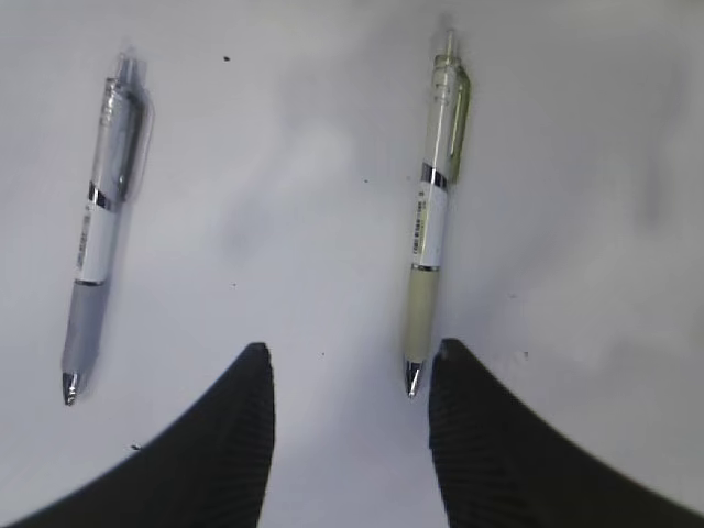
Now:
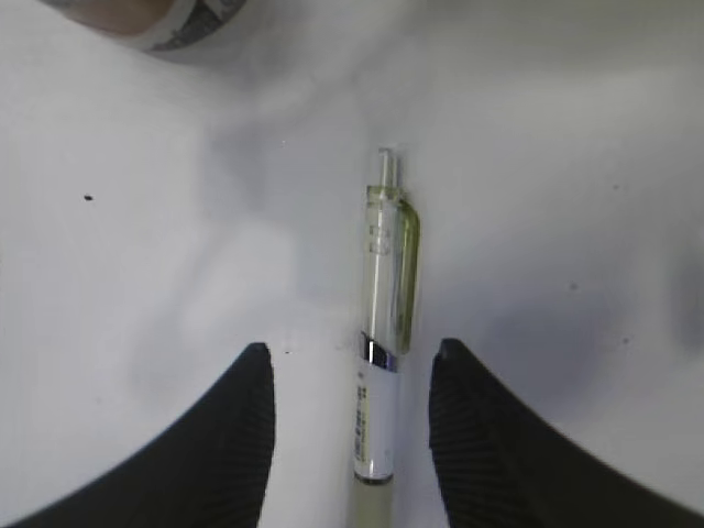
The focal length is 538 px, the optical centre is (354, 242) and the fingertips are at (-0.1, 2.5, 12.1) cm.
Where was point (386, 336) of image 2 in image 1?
[443, 165]
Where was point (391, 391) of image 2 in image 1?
[443, 206]
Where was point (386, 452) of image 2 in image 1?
[437, 250]
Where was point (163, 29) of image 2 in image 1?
out of view
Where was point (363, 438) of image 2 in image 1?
[421, 237]
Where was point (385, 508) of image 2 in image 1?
[432, 291]
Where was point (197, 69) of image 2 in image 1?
out of view
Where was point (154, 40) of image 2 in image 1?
out of view
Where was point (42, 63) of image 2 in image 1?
out of view
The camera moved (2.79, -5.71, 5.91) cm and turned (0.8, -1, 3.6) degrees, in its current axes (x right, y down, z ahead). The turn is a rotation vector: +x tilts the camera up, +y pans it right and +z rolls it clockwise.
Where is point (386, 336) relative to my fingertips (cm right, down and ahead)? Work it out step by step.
Match in image 1: (443, 165)
Lens distortion: small
With the camera's turn undone = (443, 165) rotated by (-0.8, 1, -3.6) degrees = (448, 167)
Shift in y = 167 − 336 = -169 px
Pixels from centre = 167 − 242 = -75 px
Depth = (focal length × move down − pixels from centre × move ahead) ÷ shift = (538 × (-5.71) − (-75) × 5.91) ÷ (-169) = (-3071.98 − (-443.25)) ÷ (-169) = -2628.73 ÷ (-169) = 15.6 cm
Right of the camera = (x − centre x) × depth ÷ focal length = (386 − 354) × 15.6 ÷ 538 = 0.9 cm
Down from the camera = (y − centre y) × depth ÷ focal length = (336 − 242) × 15.6 ÷ 538 = 2.7 cm
Offset = (right, down, depth) − fingertips = (0.9, 2.7, 15.6) − (-0.1, 2.5, 12.1) = (1.0, 0.2, 3.5) cm
Between the fingers? no
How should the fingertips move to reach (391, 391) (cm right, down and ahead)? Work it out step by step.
Match in image 1: (443, 206)
Lens distortion: small
With the camera's turn undone = (443, 206) rotated by (-0.8, 1, -3.6) degrees = (450, 208)
Shift in y = 208 − 391 = -183 px
Pixels from centre = 208 − 242 = -34 px
Depth = (focal length × move down − pixels from centre × move ahead) ÷ shift = (538 × (-5.71) − (-34) × 5.91) ÷ (-183) = (-3071.98 − (-200.94)) ÷ (-183) = -2871.04 ÷ (-183) = 15.7 cm
Right of the camera = (x − centre x) × depth ÷ focal length = (391 − 354) × 15.7 ÷ 538 = 1.1 cm
Down from the camera = (y − centre y) × depth ÷ focal length = (391 − 242) × 15.7 ÷ 538 = 4.3 cm
Offset = (right, down, depth) − fingertips = (1.1, 4.3, 15.7) − (-0.1, 2.5, 12.1) = (1.2, 1.8, 3.6) cm
Between the fingers? no
